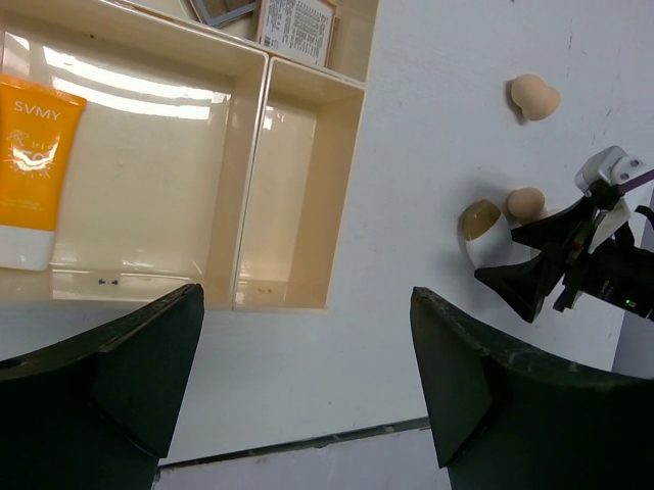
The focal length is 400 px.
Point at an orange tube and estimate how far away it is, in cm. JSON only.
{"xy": [39, 116], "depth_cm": 24.6}
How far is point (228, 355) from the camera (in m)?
0.349
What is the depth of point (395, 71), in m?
0.375
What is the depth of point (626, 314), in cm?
69.2
